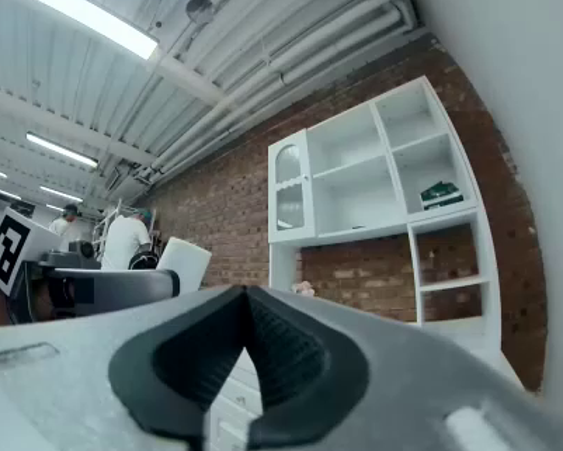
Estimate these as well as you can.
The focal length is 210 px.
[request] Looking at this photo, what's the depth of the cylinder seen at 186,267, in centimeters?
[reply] 16.3 cm
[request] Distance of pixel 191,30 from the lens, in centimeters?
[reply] 123.9 cm
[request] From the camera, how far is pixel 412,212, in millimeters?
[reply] 1042 mm
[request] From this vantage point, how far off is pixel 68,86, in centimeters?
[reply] 147.4 cm
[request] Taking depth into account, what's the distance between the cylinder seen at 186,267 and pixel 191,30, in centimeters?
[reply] 213.7 cm
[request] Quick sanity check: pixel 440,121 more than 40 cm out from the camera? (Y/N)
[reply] Y
